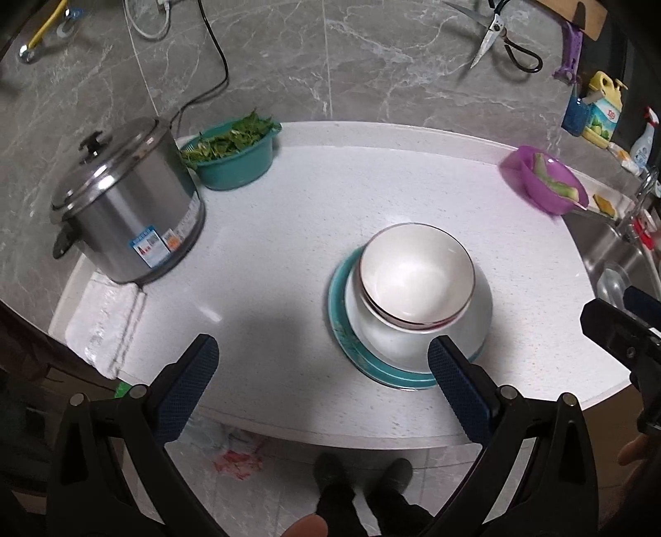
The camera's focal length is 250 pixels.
### How far away from the viewer does pixel 462,128 sit?
Looks like 44.9 cm.

### Work out how far pixel 462,128 is from pixel 527,369.
Looks like 49.0 cm.

### camera to pixel 292,153 distance pls
It's roughly 53.0 cm from the lens.

### Give the depth of pixel 137,327 relative to the camera.
That's 31.3 cm.

### Looking at this photo, what's the depth of pixel 527,369?
Maybe 24.1 cm.

### what depth is pixel 155,312 at
Somewhere near 32.8 cm.

### At what distance from the camera does pixel 328,119 appear?
That's 49.3 cm.

